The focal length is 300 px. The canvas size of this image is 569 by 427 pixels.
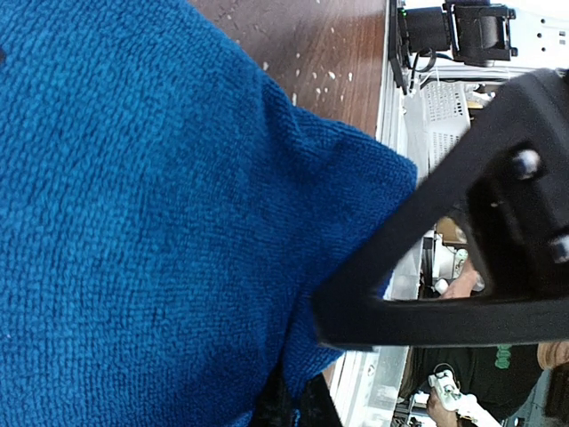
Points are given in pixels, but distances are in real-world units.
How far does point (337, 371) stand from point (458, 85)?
68.4 centimetres

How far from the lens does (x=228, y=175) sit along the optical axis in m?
0.06

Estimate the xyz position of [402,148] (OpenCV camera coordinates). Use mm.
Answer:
(123, -83, 312)

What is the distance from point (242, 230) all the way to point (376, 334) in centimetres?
4.1

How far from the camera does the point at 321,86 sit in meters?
0.13

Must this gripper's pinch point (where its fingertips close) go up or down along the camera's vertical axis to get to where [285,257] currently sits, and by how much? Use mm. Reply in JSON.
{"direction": "up", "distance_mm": 43}

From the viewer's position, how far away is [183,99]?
0.05 metres

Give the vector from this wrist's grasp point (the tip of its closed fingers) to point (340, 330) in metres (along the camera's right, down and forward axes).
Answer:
(0.011, -0.026, -0.022)

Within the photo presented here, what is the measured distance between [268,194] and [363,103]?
0.482 feet

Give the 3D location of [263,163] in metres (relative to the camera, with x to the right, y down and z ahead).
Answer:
(-0.007, -0.015, 0.074)

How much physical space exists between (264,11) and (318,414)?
12.3 centimetres

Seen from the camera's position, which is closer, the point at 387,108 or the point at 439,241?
the point at 387,108

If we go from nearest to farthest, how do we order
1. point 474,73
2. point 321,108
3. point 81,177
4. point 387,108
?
point 81,177, point 321,108, point 387,108, point 474,73

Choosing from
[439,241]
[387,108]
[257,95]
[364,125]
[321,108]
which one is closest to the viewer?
[257,95]

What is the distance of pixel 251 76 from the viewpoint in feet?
0.21

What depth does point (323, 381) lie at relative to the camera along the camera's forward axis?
7.9cm

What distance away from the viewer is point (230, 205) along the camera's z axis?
0.06m

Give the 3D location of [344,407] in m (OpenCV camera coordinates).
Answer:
(0.039, 0.138, 0.192)

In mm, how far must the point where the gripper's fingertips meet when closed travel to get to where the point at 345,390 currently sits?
125

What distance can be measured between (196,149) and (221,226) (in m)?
0.02

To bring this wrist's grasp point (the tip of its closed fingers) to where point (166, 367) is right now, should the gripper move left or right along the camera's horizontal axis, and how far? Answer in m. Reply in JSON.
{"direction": "left", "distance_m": 0.025}

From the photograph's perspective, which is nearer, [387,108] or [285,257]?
[285,257]

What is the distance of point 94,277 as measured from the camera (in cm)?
3.7

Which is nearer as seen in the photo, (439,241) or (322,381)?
(322,381)

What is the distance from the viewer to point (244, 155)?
2.62 inches

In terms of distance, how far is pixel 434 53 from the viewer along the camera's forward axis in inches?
12.48

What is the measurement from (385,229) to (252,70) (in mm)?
49
